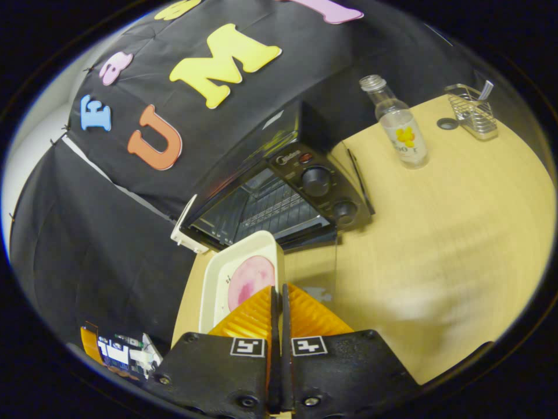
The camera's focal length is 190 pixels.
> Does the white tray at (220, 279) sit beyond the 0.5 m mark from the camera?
No
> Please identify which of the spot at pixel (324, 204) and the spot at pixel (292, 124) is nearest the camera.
The spot at pixel (292, 124).
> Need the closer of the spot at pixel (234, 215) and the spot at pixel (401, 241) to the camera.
The spot at pixel (401, 241) is nearer the lens.
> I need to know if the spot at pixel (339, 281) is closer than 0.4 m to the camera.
Yes
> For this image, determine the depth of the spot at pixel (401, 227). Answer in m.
That's 0.237 m.
